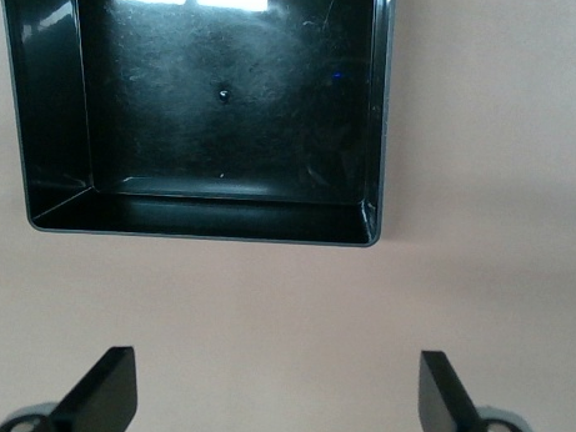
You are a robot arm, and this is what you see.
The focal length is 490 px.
Query: please estimate depth for the box at <224, 110>
Report lengths in mm.
Result: About 500 mm
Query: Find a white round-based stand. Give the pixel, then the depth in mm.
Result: Can't see any white round-based stand
Query: What is the depth value of the spot at <416, 411> in mm?
Result: About 577 mm
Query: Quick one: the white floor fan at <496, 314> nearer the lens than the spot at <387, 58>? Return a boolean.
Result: No white floor fan in view
